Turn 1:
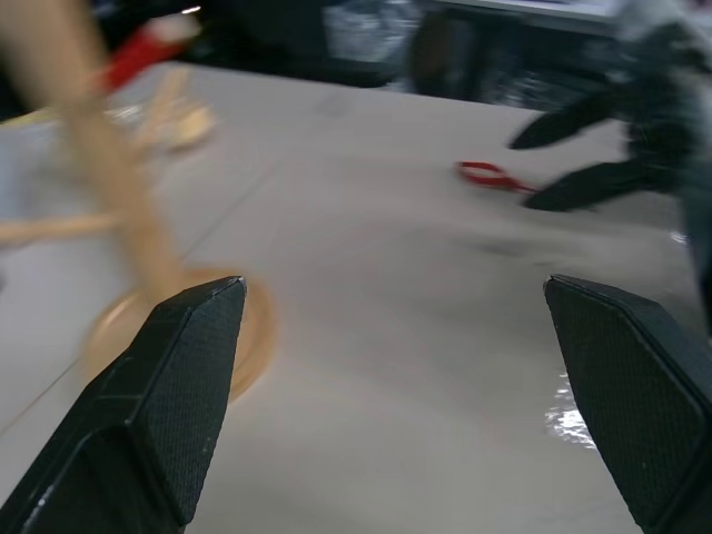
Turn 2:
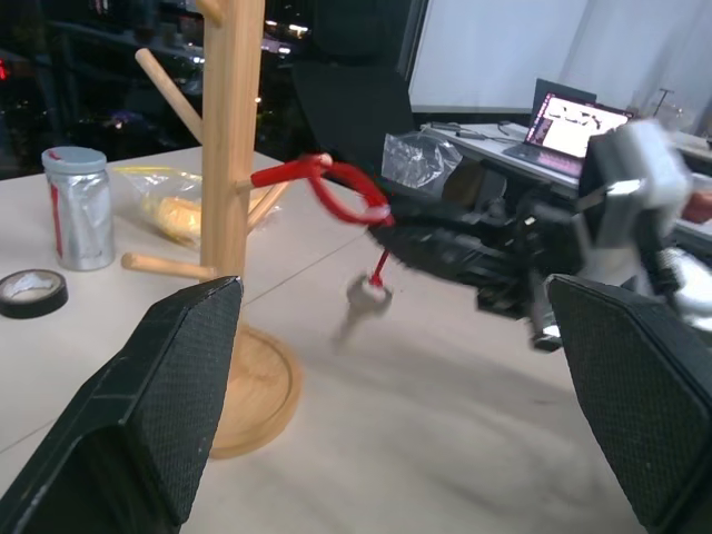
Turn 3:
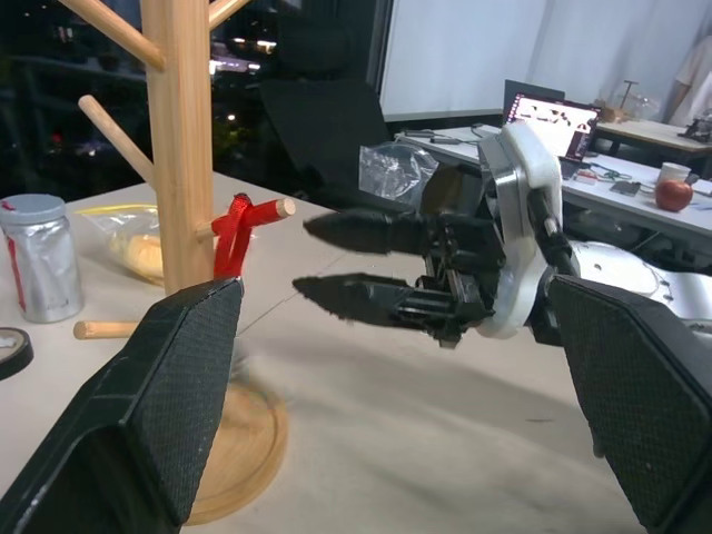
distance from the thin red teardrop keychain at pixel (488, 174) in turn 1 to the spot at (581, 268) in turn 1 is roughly 15.4 cm
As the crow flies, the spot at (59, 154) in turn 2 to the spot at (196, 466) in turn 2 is 45.2 cm.
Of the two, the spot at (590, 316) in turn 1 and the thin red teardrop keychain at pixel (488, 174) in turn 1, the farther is the thin red teardrop keychain at pixel (488, 174) in turn 1.
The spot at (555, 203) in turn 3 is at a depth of 19.4 cm.
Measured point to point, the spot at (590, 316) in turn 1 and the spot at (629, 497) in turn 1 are 3.1 cm apart.
